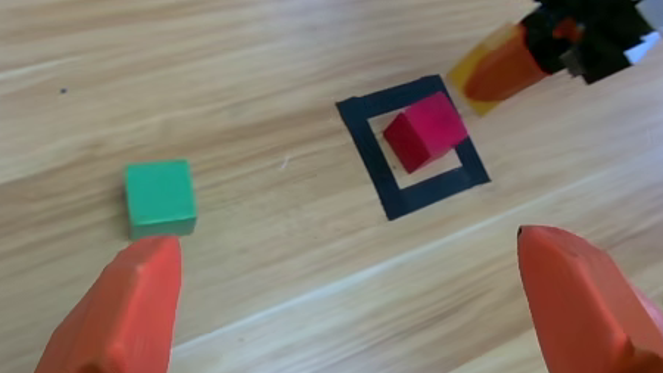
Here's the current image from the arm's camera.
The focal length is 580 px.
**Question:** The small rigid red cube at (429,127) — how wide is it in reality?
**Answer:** 2.1 inches

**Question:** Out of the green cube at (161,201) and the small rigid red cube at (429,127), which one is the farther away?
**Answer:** the small rigid red cube

